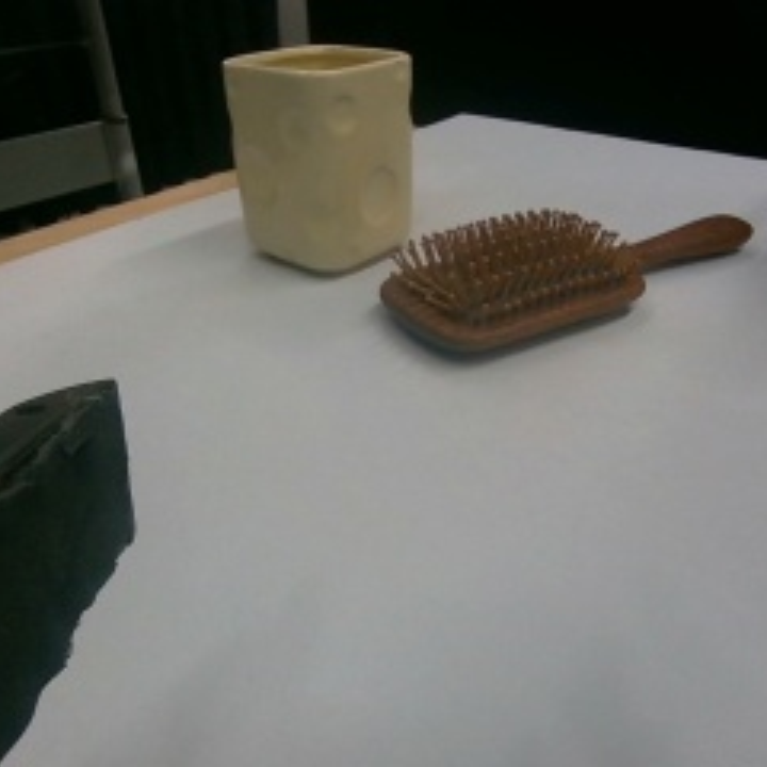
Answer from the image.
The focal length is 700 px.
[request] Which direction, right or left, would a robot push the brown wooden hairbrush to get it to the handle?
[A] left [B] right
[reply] [B]
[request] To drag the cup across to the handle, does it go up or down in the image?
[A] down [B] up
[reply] [A]
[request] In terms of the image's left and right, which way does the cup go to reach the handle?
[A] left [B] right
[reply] [B]
